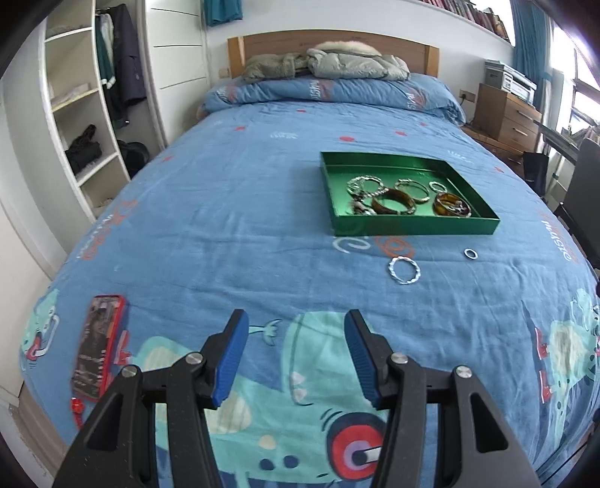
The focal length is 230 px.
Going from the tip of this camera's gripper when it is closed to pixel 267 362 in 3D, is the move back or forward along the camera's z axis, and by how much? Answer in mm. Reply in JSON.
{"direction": "forward", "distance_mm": 71}

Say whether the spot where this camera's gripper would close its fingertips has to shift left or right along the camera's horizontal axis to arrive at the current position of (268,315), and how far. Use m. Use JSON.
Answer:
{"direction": "left", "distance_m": 0.029}

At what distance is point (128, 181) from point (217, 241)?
3.495 ft

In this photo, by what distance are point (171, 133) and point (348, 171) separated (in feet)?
4.119

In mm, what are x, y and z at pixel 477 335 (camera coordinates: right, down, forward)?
(207, 94, 190)

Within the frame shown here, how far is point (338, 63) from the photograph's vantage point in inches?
35.25

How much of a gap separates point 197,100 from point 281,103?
78.8 centimetres

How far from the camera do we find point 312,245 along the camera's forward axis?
29.3 centimetres

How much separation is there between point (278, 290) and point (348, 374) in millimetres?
118

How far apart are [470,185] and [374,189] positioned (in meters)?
0.211

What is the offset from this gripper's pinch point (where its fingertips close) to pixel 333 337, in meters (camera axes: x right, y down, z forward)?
(0.036, 0.048, 0.083)

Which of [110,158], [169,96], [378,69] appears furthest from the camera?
[169,96]

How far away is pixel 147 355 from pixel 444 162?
643mm

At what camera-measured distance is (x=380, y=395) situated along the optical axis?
62 mm

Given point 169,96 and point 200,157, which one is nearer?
point 200,157

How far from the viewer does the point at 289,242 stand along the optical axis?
0.299 m

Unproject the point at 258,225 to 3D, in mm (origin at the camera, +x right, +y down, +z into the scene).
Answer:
(-55, -40, 328)

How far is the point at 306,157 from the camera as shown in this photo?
485 mm

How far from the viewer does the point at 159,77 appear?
2.812ft

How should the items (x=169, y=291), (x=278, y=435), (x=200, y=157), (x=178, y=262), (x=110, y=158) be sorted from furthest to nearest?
(x=110, y=158) > (x=200, y=157) > (x=178, y=262) > (x=169, y=291) > (x=278, y=435)

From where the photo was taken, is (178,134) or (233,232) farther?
(178,134)

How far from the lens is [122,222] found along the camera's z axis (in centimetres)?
38.3

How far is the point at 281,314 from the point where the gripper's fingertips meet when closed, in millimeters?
108

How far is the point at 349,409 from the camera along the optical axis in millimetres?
169

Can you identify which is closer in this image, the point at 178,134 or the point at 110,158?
the point at 110,158

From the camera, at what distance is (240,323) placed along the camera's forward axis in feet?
0.346

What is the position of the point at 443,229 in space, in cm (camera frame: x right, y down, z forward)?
(21.7, -3.4, 29.2)
